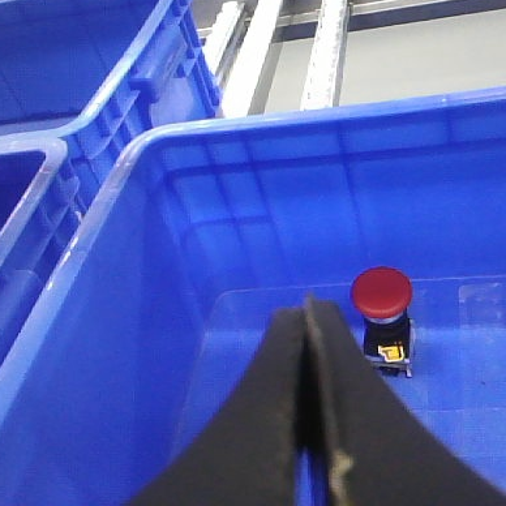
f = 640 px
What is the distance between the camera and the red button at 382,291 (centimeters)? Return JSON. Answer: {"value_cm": 40.2}
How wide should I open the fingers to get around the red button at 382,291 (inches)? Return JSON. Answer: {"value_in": 1.5}
